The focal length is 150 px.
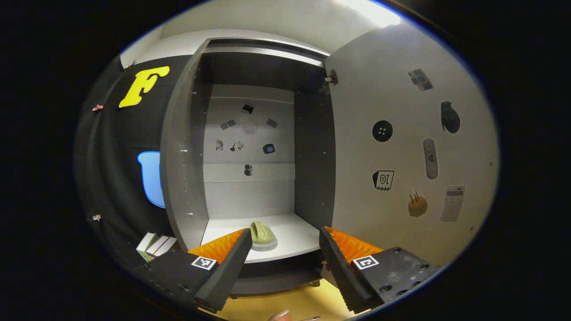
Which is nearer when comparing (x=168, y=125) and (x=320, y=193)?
(x=168, y=125)

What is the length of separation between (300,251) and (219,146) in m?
0.473

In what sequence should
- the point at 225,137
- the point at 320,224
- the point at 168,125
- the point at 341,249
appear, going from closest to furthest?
the point at 341,249 → the point at 168,125 → the point at 320,224 → the point at 225,137

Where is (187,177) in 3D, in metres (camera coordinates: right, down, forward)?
(-0.224, 0.038, 0.279)

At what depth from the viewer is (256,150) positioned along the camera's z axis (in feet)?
1.770

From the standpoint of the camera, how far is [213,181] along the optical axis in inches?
18.80

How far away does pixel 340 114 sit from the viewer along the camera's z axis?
0.298 m

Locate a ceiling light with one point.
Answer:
(372, 11)

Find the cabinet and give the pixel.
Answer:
[263, 147]

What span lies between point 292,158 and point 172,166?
0.454 meters

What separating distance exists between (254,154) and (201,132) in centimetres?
22.2

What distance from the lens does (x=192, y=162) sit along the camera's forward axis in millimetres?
319

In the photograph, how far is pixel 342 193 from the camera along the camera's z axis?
29.9 centimetres

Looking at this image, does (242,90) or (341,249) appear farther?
(242,90)

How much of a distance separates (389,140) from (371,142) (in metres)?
0.039

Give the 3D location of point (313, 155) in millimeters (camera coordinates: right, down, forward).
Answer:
(95, -26, 445)

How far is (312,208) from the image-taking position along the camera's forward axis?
0.458 m

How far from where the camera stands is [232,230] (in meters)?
0.395

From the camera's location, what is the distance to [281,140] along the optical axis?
571mm
